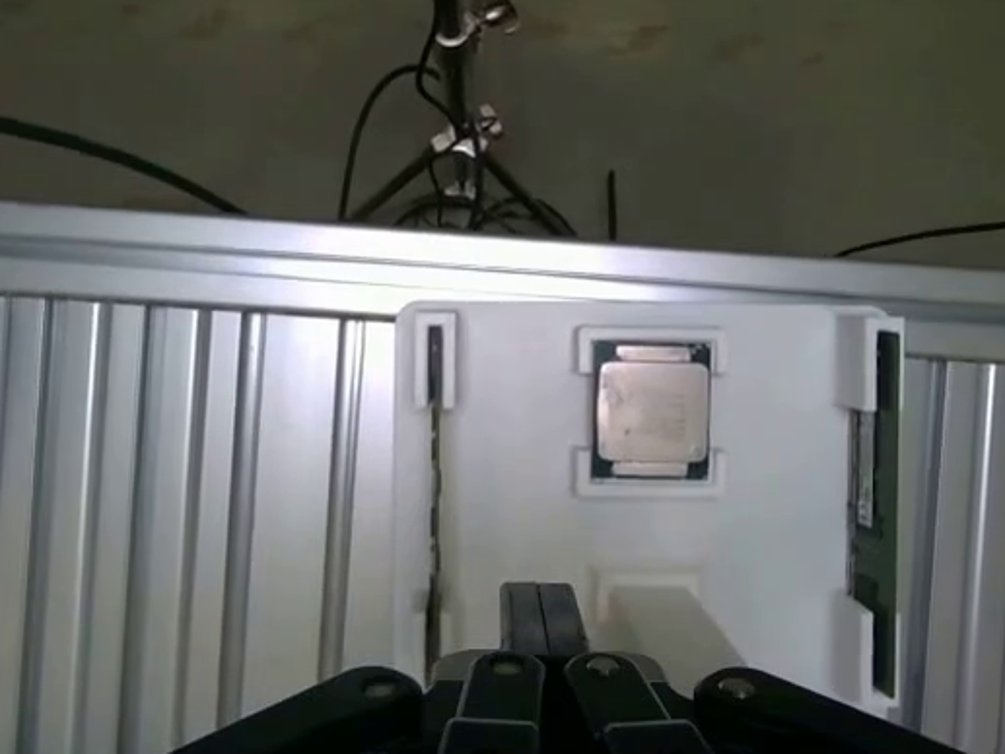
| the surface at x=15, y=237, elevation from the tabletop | 0 mm |
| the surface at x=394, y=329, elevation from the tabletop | 0 mm |
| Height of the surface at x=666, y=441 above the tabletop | 22 mm |
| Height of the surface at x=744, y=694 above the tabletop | 210 mm |
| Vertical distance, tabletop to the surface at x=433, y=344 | 27 mm |
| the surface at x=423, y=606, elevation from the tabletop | 18 mm |
